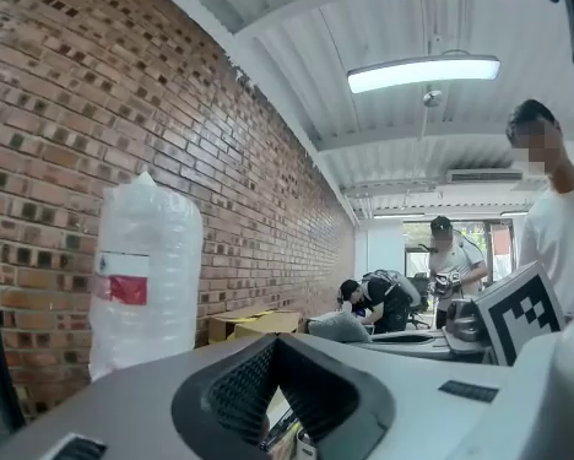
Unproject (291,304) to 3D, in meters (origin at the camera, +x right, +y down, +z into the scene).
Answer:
(0.038, 0.617, 1.456)

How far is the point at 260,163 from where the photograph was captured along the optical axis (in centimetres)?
124.2

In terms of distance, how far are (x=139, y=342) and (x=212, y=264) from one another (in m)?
0.551

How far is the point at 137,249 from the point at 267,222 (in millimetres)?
968

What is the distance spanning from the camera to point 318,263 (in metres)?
1.996

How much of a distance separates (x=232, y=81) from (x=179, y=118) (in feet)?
1.912

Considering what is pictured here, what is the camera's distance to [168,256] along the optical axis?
0.373 m

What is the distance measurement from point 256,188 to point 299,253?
73.6 centimetres

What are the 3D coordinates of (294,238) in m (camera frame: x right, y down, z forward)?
(0.069, 0.074, 1.593)

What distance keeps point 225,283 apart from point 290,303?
718mm

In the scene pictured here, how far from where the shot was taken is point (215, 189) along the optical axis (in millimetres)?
894

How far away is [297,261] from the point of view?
5.250 ft

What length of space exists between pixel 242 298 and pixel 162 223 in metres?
0.755

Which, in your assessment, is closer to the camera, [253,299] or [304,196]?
[253,299]

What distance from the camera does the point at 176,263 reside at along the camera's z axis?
1.274ft

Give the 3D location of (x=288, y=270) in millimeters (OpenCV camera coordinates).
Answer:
(16, 326, 1467)

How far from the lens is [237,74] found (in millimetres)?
1062

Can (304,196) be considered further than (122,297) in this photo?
Yes

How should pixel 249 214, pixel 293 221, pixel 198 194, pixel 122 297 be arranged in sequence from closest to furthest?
pixel 122 297 < pixel 198 194 < pixel 249 214 < pixel 293 221

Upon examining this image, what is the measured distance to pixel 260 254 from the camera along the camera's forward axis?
1.179m

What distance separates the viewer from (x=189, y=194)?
2.508 ft

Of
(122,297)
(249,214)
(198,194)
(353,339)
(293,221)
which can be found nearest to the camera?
(353,339)

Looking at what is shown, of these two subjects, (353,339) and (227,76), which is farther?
(227,76)
